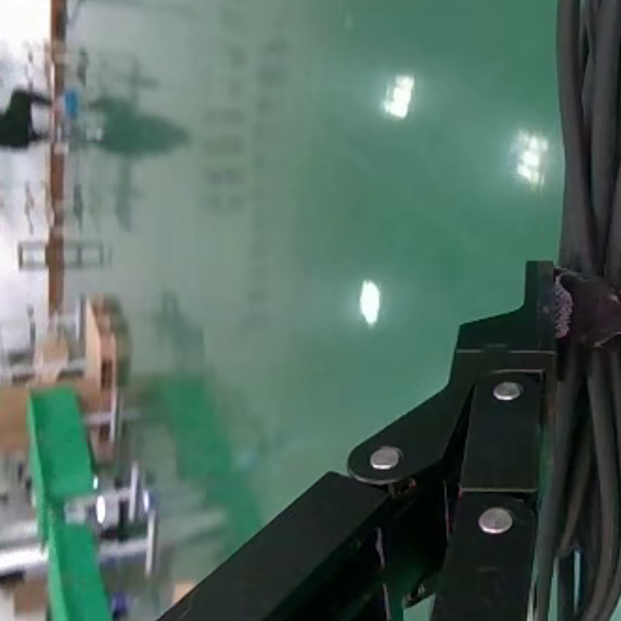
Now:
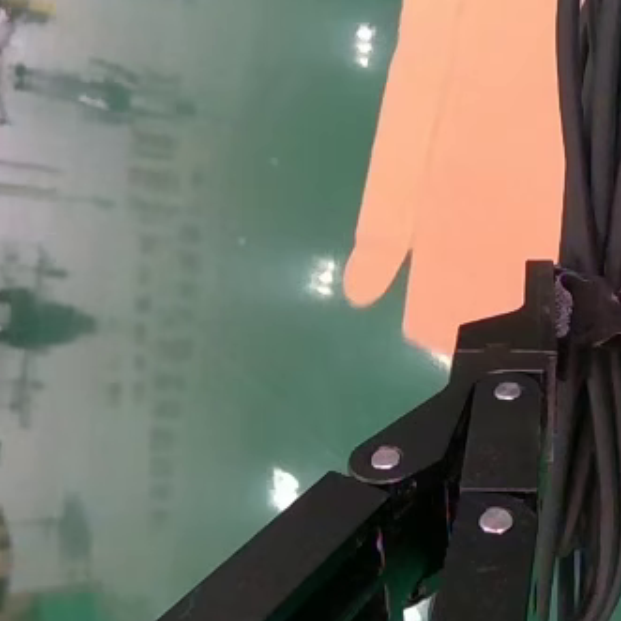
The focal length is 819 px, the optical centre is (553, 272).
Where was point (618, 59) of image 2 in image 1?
moved
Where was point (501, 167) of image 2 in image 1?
out of view
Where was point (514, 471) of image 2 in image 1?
on the gripper
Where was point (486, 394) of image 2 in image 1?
on the gripper
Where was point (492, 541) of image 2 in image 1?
on the gripper
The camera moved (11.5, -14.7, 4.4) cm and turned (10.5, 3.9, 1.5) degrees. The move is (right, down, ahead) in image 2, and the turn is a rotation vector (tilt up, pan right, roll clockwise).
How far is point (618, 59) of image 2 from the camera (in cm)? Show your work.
Match in image 1: it moved, so can't triangulate
Depth ≈ 15.1 cm
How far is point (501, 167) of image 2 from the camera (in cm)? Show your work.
Match in image 1: out of view, so can't triangulate
Depth ≈ 41.3 cm
